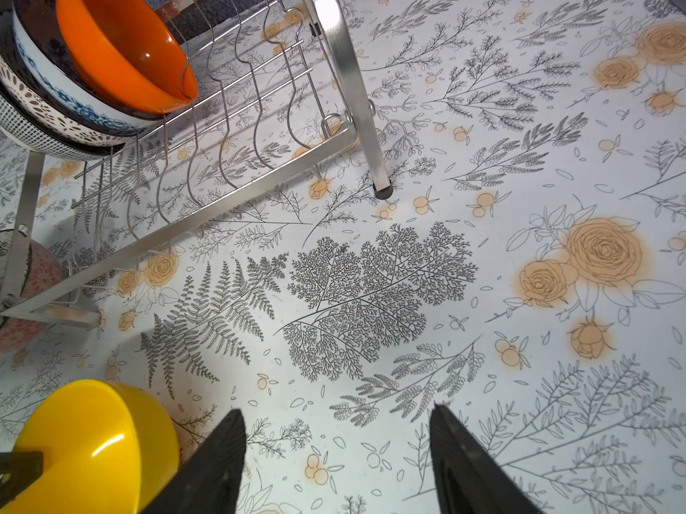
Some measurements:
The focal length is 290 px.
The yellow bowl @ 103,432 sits 9 in from the gripper's fingertips.
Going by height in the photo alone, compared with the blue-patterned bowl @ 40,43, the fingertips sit lower.
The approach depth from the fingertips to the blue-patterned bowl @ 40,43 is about 8 in.
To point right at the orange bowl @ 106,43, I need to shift 7 in to the left and 5 in up.
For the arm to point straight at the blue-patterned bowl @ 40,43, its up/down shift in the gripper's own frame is 5 in up.
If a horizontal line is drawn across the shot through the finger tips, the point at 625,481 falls below it.
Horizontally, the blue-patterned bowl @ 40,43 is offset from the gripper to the left.
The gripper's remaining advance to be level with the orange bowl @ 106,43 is 8 in.
